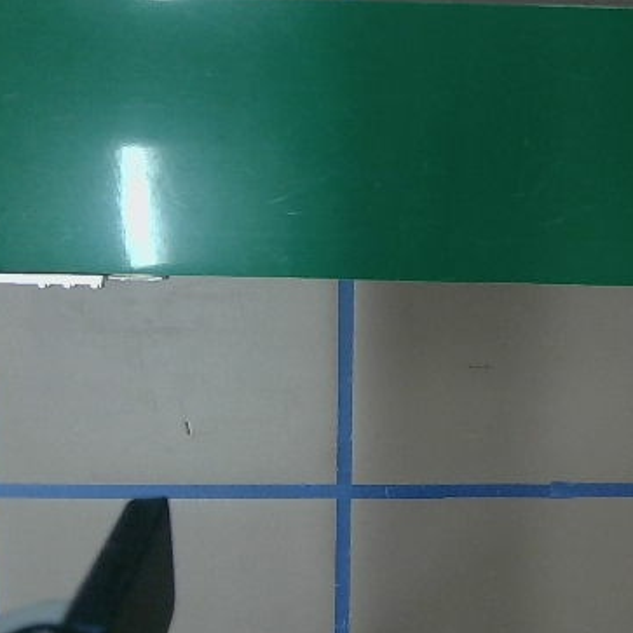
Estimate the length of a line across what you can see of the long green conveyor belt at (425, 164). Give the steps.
Real size ≈ 14.8 cm
Edge pixels: (423, 280), (428, 3)
Size in the image = sqrt((428 - 423)^2 + (280 - 3)^2) = 277 px
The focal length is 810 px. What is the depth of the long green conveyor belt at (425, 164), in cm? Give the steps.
Distance from the camera = focal length * real size / size in the image = 810 * 14.8 / 277 = 43.3 cm
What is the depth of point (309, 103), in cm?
42.6
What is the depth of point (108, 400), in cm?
52.3
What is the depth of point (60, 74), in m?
0.422
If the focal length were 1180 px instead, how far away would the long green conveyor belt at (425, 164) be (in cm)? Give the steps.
Distance from the camera = focal length * real size / size in the image = 1180 * 14.8 / 277 = 63.0 cm
